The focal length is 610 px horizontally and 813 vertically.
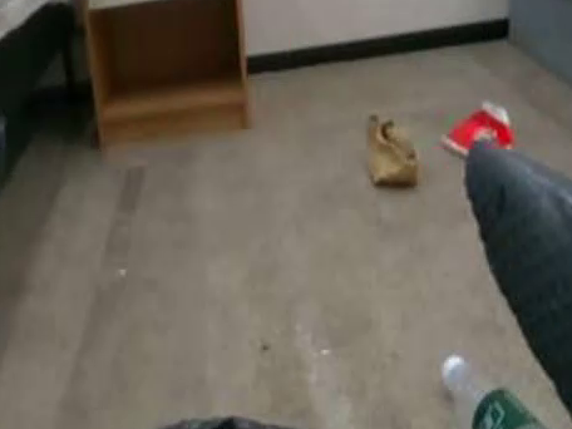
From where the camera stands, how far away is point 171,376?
0.86 metres

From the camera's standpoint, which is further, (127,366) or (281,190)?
(281,190)

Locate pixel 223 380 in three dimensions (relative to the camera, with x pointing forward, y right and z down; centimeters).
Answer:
(85.4, -8.9, 17.2)

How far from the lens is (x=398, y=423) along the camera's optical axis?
0.79 meters

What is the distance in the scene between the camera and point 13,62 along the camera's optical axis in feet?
3.73

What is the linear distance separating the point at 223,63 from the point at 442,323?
100.0cm

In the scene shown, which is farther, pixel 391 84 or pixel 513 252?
pixel 391 84

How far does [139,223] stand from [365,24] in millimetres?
1001

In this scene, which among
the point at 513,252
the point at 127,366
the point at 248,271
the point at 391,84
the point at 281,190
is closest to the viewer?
the point at 513,252

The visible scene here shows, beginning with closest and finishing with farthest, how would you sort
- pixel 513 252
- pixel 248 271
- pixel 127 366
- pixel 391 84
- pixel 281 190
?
pixel 513 252, pixel 127 366, pixel 248 271, pixel 281 190, pixel 391 84

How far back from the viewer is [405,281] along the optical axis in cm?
101.5

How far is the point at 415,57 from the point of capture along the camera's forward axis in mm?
1899

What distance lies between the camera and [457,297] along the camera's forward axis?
3.201 feet

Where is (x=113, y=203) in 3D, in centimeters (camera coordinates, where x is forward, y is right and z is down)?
(128.0, -37.4, -1.7)

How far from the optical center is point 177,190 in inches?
51.84

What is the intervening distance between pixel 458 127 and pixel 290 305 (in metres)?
0.61

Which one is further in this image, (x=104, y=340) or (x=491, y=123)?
(x=491, y=123)

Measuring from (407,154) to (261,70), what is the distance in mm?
761

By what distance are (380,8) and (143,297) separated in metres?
1.19

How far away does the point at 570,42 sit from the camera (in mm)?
1586

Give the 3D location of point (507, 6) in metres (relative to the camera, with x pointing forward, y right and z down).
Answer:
(1.948, 0.664, -0.479)

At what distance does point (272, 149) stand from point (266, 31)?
1.742 ft

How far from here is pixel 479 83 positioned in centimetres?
168.3
